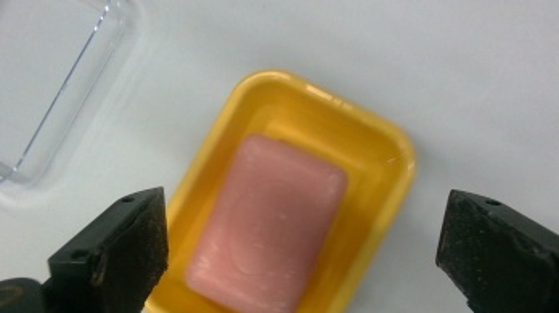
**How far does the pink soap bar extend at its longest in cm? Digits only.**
7.4

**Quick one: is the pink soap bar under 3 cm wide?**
nope

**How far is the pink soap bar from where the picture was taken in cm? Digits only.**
14.8

